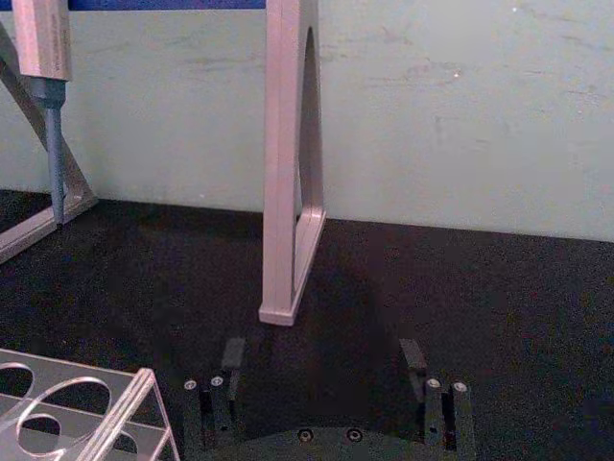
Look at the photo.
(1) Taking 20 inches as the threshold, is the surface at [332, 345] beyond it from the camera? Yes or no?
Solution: No
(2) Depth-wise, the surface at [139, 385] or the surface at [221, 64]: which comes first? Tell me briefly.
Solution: The surface at [139, 385], I think.
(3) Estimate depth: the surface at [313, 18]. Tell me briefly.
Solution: Around 9.9 inches.
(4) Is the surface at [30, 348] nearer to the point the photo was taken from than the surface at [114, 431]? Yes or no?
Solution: No
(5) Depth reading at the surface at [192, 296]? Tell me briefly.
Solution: 12.2 inches from the camera.
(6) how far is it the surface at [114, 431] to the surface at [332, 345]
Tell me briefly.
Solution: About 6.4 inches, straight-line.
